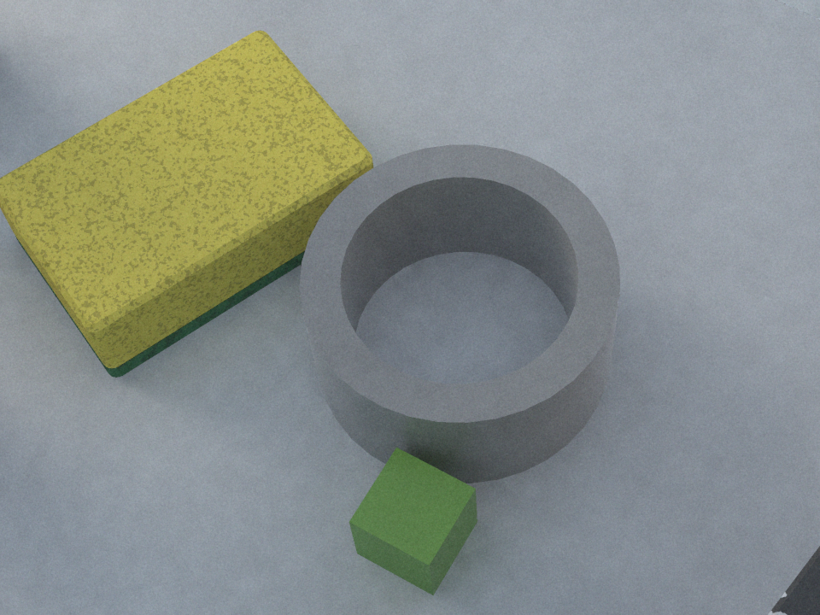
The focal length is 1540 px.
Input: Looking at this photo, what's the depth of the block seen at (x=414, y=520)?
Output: 47.1 centimetres
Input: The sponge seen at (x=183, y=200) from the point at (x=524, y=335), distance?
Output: 12.6 centimetres
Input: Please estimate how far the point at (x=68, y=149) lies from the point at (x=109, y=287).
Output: 6.0 centimetres
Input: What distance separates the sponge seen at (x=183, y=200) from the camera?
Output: 52.3 centimetres
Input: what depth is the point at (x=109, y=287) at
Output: 50.8 centimetres
